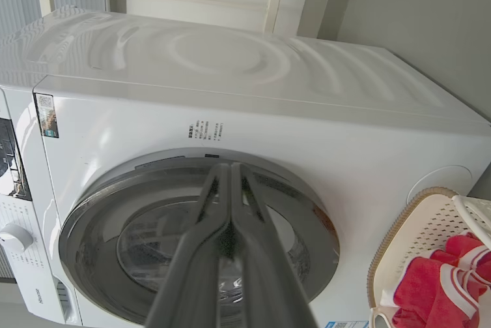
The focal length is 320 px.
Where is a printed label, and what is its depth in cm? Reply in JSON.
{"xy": [45, 109], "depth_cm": 42.4}
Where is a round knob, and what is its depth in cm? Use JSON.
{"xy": [14, 237], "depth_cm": 52.8}
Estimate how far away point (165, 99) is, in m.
0.42
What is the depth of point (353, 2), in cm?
101.1
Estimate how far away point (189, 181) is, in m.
0.43
